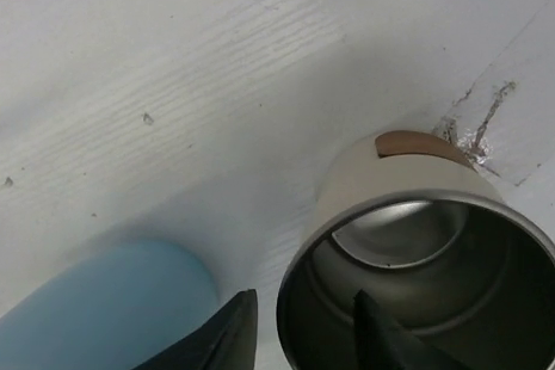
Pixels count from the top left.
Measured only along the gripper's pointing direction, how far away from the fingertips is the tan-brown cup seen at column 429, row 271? 0.8 in
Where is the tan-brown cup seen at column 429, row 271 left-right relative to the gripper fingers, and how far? 1.9 in to the right
